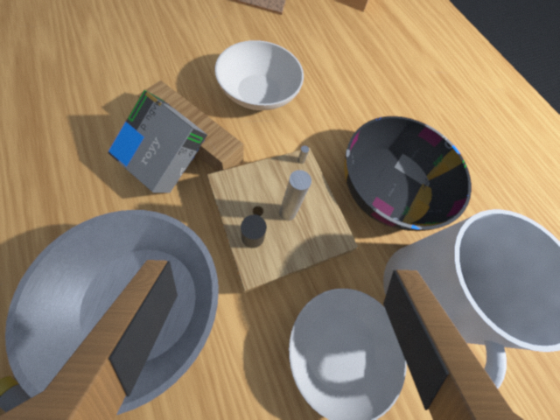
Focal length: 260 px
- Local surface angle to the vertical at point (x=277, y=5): 71°
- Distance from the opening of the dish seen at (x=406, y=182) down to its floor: 3.7cm
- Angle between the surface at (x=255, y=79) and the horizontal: 1°
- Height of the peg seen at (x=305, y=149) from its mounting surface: 2.0cm
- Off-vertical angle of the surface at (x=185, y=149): 1°
